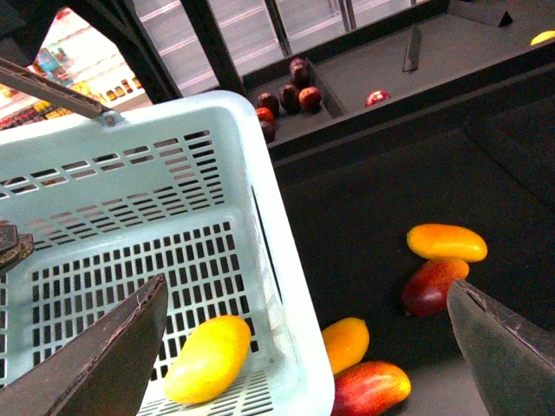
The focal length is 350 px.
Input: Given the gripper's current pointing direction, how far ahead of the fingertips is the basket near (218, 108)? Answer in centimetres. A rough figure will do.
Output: Around 24 centimetres forward.
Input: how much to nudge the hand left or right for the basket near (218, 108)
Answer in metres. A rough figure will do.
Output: 0.06 metres left.
